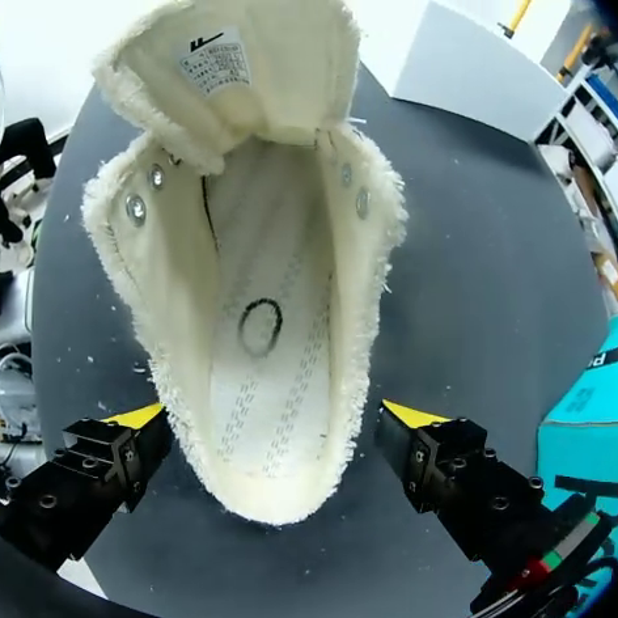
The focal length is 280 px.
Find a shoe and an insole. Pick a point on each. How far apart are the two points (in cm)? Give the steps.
Shoe: pixel (269, 225), depth ~ 16.3 cm
Insole: pixel (269, 386), depth ~ 13.7 cm
Difference in the image plane ~ 9.0 cm
Depth difference = 16.3 - 13.7 = 2.6 cm
Total distance = sqrt(difference in the image plane**2 + depth difference**2) = sqrt(9.0**2 + 2.6**2) = 9.4 cm
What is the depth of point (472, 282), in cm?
17.1
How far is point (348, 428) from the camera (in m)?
0.097
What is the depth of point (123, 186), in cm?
6.6
